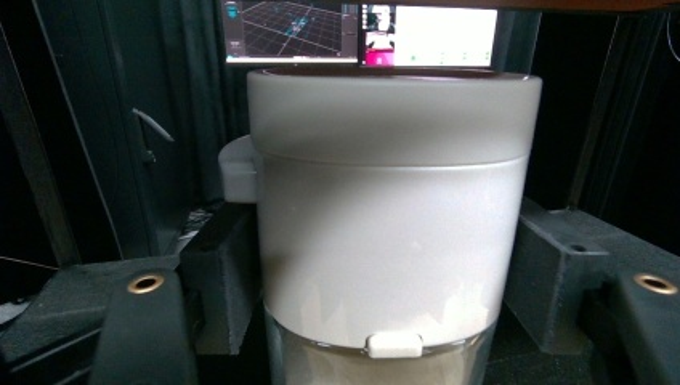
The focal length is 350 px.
Q: Give an estimate of the distance between the point at (642, 121) and the white canister seen at (393, 217). Answer in centimeters. Roughly is fine. Answer in JSON.
A: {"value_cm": 147}
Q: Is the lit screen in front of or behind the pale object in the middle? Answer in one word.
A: Behind
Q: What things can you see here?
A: I can see a white container with a clear lower part, two dark gripper jaws with brass-coloured round fittings, dark panels and a lit screen display.
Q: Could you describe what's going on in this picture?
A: A white, rounded container with a clear lower part sits between the two dark jaws of a gripper. The surroundings are mostly dark, with black panels on both sides. A lit screen showing a grid and some other windows is visible in the background.
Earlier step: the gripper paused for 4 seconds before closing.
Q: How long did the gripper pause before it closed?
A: It paused for 4 seconds before closing.
